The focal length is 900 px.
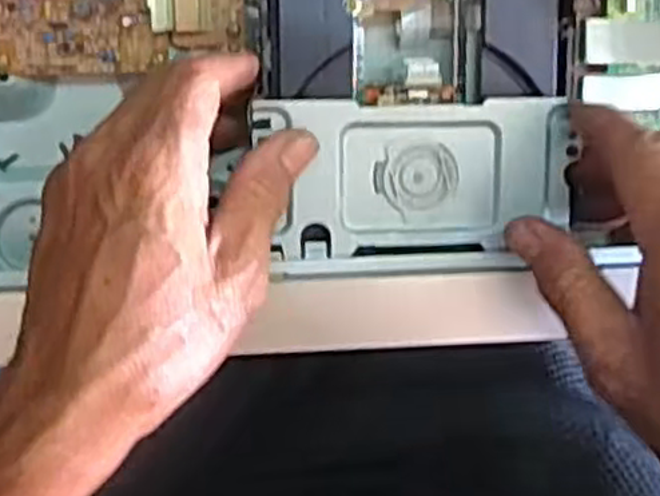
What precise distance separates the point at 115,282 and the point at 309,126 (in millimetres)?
109

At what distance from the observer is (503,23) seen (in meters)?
0.369

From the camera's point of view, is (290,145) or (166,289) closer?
(166,289)

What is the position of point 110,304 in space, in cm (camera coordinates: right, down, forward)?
(-7.3, 1.8, 30.3)

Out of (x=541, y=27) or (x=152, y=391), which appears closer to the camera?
(x=152, y=391)

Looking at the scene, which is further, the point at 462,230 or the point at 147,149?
the point at 462,230

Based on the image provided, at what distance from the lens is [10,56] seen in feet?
1.258

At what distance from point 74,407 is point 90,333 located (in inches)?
0.94

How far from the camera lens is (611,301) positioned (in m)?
0.335

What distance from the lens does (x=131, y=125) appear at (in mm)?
318

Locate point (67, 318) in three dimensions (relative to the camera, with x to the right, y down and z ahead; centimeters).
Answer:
(-8.8, 2.3, 30.8)

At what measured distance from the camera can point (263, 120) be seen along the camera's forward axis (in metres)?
0.367

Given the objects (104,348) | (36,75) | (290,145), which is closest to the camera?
(104,348)

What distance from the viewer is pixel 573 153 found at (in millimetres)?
380

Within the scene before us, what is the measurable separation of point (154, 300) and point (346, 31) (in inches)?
5.46

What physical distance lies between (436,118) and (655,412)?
140 millimetres

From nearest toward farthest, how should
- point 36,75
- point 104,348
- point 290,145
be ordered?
point 104,348 → point 290,145 → point 36,75

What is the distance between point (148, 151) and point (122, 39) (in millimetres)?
103

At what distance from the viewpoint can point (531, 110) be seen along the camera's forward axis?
37.4 cm

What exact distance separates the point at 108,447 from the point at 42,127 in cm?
16.2

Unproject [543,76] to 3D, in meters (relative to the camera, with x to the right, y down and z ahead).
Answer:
(0.090, -0.072, 0.375)

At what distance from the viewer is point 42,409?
305 millimetres

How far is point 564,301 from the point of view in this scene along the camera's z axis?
342 mm
